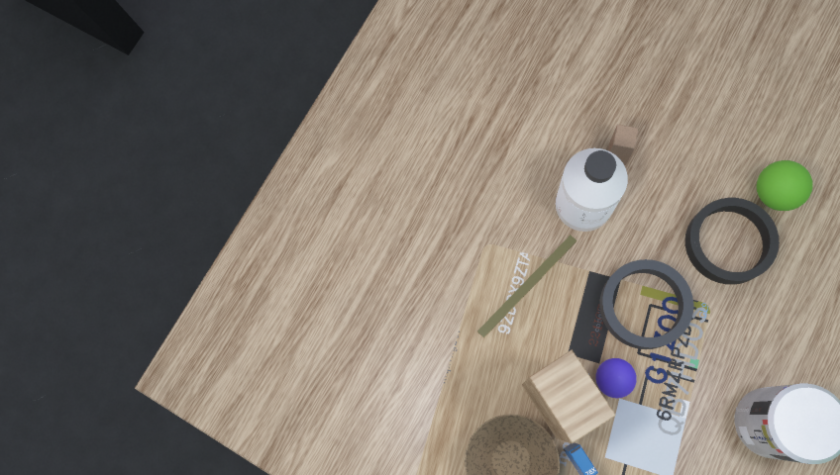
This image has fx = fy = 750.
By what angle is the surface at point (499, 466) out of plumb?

~89°

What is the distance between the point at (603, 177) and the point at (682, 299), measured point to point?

~19 cm

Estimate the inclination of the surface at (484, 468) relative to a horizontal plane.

~51°

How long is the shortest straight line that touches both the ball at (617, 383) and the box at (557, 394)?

~2 cm

